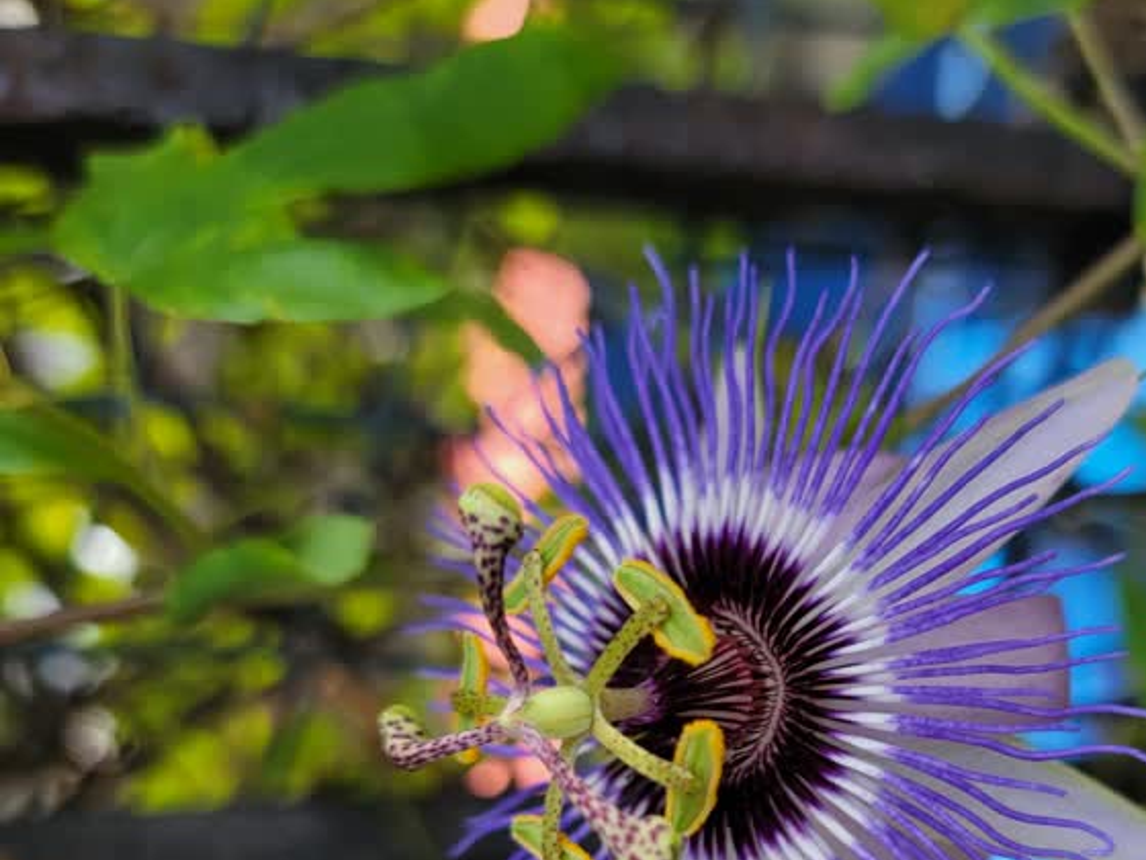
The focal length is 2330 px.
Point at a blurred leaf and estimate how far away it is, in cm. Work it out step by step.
Pixel: (312, 152)
Edges: (95, 275), (614, 74)
Size in the image = sqrt((614 - 95)^2 + (275 - 74)^2) = 557 px
True size ≈ 4.5 cm
Depth = focal length * true size / size in the image = 2330 * 4.5 / 557 = 18.8 cm
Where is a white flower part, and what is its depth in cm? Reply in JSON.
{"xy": [1075, 811], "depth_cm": 18.5}
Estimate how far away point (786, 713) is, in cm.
21.4
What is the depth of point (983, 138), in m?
0.23
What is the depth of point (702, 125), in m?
0.22
